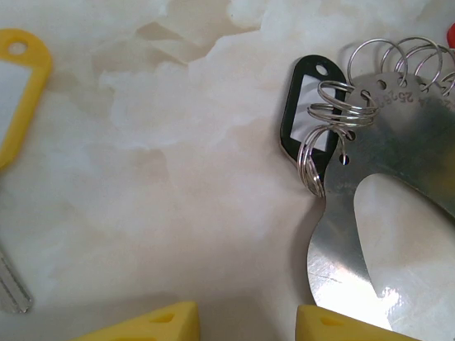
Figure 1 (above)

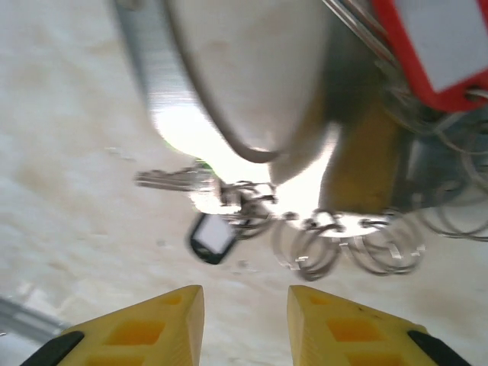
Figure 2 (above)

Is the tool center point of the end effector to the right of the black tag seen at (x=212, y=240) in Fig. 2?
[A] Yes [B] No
[A] Yes
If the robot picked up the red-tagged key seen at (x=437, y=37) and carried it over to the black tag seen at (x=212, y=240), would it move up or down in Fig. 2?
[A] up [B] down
[B] down
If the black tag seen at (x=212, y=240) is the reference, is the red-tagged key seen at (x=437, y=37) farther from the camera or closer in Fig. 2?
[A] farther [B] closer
[B] closer
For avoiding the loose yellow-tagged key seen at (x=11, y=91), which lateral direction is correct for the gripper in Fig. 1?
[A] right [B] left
[A] right
